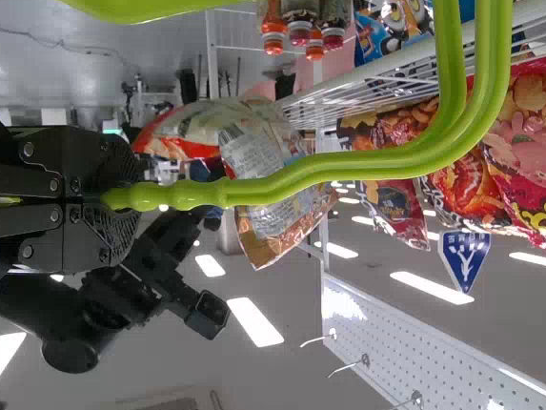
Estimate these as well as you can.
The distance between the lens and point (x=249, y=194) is 15.1 cm.
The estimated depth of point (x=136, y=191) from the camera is 14.9 cm.
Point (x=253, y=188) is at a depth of 15.0 cm.
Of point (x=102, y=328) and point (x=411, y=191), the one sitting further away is point (x=411, y=191).
